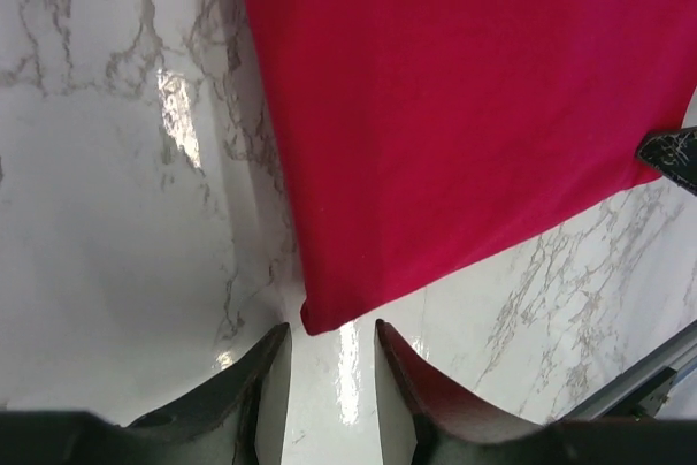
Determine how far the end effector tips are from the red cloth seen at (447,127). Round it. 0.07 meters
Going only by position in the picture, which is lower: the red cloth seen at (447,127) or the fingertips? the fingertips
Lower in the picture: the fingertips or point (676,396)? point (676,396)
